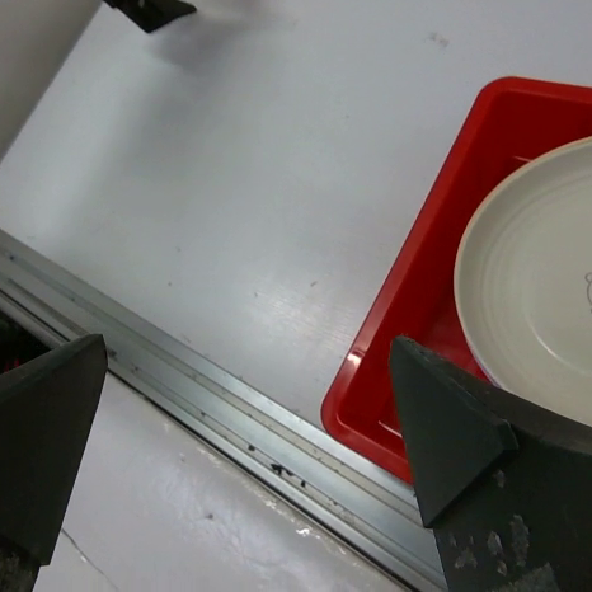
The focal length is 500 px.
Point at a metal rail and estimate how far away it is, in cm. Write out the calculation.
Position in the image: (165, 365)
Edges: (189, 427), (226, 371)
Size in pixels = sqrt((226 - 189)^2 + (427 - 371)^2) = 67 px
Physical size: about 6.3 cm
Distance = focal length * physical size / size in pixels = 500 * 6.3 / 67 = 47.0 cm
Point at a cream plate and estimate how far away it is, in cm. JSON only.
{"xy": [571, 301], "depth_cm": 31.8}
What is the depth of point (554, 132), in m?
0.369
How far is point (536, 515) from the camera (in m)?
0.069
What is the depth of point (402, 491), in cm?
37.1
